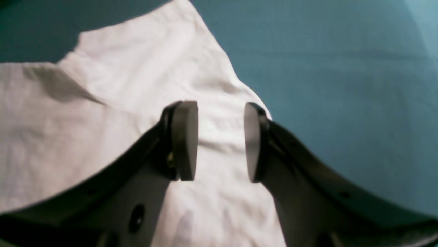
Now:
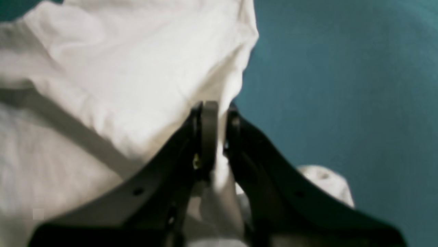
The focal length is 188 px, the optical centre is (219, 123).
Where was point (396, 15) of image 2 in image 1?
[318, 84]
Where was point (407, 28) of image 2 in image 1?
[327, 93]
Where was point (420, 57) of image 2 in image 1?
[339, 116]
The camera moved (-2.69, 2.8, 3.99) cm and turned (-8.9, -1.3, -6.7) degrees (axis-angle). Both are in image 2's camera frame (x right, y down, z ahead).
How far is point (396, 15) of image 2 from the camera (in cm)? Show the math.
Same point in image 1: (318, 84)
Lens distortion: small
With the camera's turn undone = (318, 84) rotated by (8.9, 1.3, 6.7) degrees = (334, 65)
Shift in x = 334 - 396 = -62 px
Pixels from centre = 334 - 219 = 115 px
Depth = (focal length * move right - pixels from centre * move ahead) / shift = (188 * (-2.69) - 115 * 3.99) / (-62) = (-505.72 - 458.85) / (-62) = -964.57 / (-62) = 15.6 cm
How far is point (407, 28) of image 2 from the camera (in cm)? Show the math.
Same point in image 1: (327, 93)
Lens distortion: small
With the camera's turn undone = (327, 93) rotated by (8.9, 1.3, 6.7) degrees = (341, 75)
Shift in x = 341 - 407 = -66 px
Pixels from centre = 341 - 219 = 122 px
Depth = (focal length * move right - pixels from centre * move ahead) / shift = (188 * (-2.69) - 122 * 3.99) / (-66) = (-505.72 - 486.78) / (-66) = -992.5 / (-66) = 15.0 cm
